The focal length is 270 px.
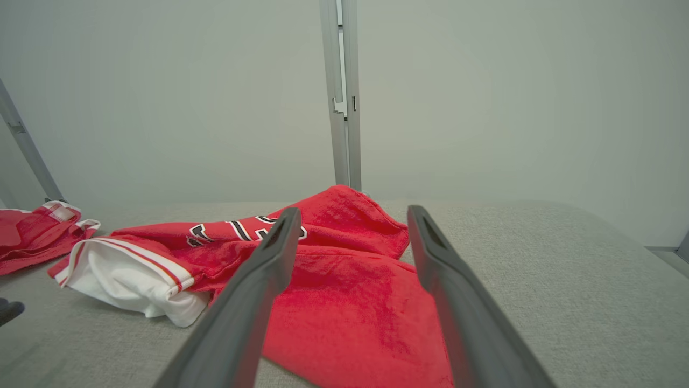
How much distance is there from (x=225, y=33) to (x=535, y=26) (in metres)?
0.68

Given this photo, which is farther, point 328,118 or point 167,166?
point 167,166

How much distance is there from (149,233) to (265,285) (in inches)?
10.31

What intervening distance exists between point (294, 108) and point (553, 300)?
0.62m

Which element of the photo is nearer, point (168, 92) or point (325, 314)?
point (325, 314)

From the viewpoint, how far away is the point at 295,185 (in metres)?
0.76

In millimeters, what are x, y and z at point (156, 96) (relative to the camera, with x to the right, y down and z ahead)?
(-497, -255, 689)

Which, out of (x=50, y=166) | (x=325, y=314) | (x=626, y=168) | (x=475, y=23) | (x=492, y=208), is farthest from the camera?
(x=50, y=166)

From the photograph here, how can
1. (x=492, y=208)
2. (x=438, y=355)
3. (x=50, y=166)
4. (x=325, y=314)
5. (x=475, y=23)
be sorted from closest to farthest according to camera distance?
(x=438, y=355), (x=325, y=314), (x=492, y=208), (x=475, y=23), (x=50, y=166)

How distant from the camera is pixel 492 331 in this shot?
0.198 ft

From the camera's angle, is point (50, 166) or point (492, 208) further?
point (50, 166)

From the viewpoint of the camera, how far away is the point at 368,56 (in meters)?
0.61

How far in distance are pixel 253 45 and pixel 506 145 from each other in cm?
65.4

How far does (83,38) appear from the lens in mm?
638

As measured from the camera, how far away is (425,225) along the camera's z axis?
0.318 ft

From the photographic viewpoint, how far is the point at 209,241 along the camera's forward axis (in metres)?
0.26

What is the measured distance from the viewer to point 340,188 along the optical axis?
275mm

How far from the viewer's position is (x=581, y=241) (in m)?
0.33

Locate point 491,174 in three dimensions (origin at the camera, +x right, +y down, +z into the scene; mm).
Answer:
(382, -47, 689)

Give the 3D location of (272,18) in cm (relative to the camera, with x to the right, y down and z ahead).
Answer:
(-16.1, -39.0, 58.4)

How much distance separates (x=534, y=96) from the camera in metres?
0.60

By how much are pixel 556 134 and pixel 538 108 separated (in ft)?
0.28

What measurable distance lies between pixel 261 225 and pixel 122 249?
0.13 meters
